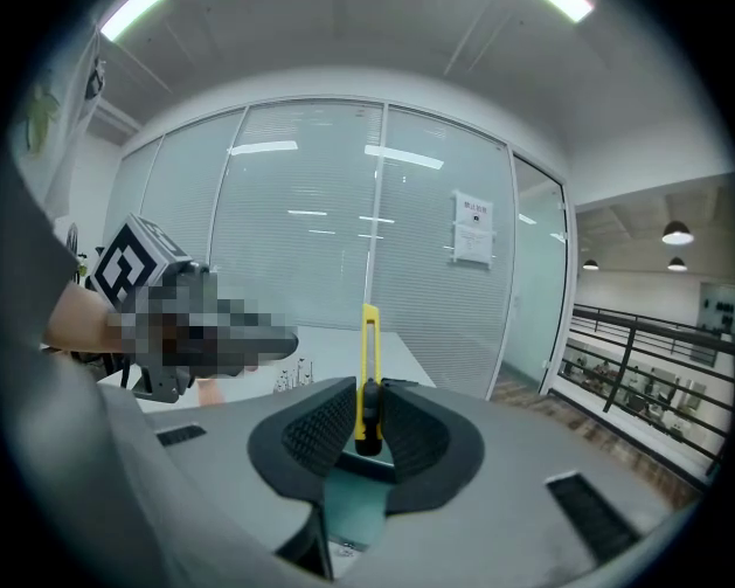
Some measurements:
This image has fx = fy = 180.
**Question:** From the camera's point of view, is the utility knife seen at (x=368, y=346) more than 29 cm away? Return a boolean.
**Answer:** false

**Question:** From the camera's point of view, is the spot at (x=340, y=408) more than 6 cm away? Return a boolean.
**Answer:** true

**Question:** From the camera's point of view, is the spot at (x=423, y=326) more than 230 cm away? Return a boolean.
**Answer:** false

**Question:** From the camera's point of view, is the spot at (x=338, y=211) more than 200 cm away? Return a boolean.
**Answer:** false

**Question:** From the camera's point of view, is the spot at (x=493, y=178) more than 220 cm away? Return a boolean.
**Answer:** false

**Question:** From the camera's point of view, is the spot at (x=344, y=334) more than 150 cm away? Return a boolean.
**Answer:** false

